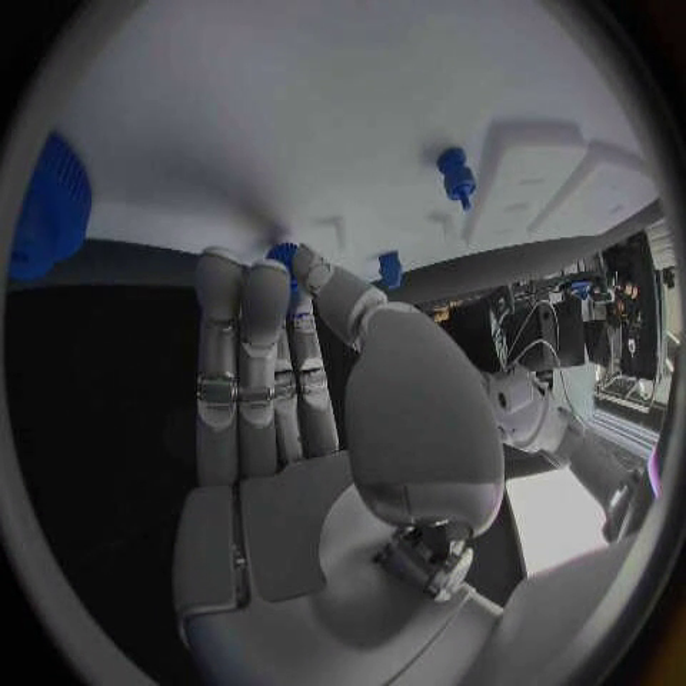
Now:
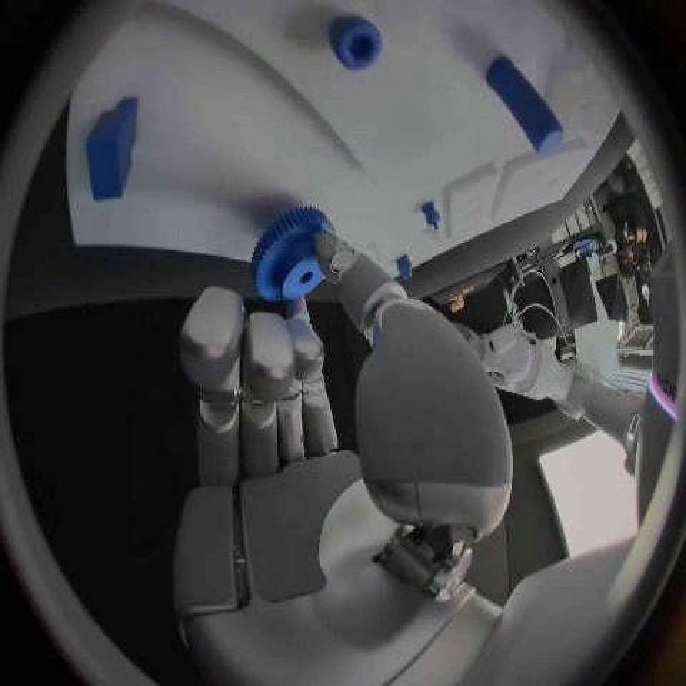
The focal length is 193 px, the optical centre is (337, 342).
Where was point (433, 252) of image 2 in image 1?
[435, 256]
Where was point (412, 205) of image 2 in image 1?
[420, 142]
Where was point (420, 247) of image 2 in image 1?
[419, 245]
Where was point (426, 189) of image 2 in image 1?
[458, 108]
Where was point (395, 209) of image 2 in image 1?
[381, 140]
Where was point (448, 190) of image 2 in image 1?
[498, 135]
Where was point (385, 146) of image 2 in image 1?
out of view
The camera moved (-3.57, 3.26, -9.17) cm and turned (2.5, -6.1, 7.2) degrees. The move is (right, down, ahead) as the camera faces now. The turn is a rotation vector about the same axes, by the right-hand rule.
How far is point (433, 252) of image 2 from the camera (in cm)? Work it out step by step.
Same point in image 1: (435, 256)
Lens distortion: too large to triangulate
Estimated depth ≈ 27.0 cm
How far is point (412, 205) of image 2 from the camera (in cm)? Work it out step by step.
Same point in image 1: (420, 142)
Lens distortion: too large to triangulate
Estimated depth ≈ 14.8 cm
